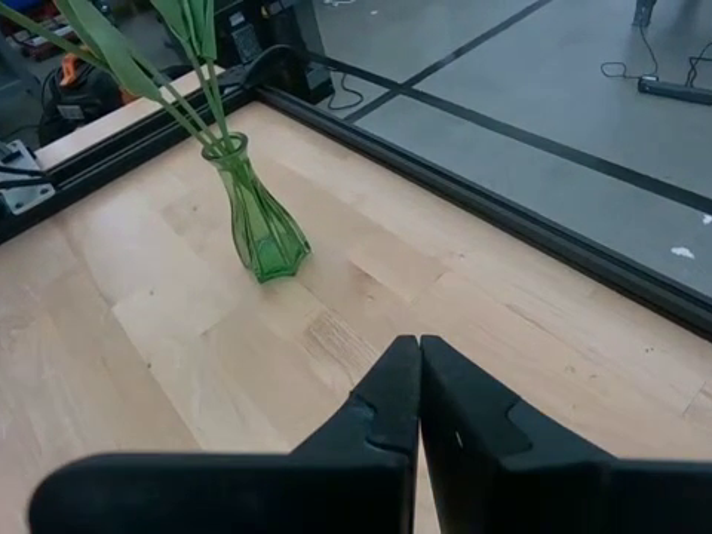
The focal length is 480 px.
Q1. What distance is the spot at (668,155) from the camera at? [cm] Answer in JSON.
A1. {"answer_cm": 177.7}

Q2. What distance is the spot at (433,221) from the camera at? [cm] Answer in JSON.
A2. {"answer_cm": 44.9}

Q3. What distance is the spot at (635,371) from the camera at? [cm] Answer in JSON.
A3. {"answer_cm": 31.6}

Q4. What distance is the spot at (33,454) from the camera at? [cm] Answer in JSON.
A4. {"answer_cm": 36.6}

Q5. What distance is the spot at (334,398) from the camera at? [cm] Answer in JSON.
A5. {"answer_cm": 34.9}

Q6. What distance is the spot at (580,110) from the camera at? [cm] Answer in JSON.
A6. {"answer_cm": 207.0}

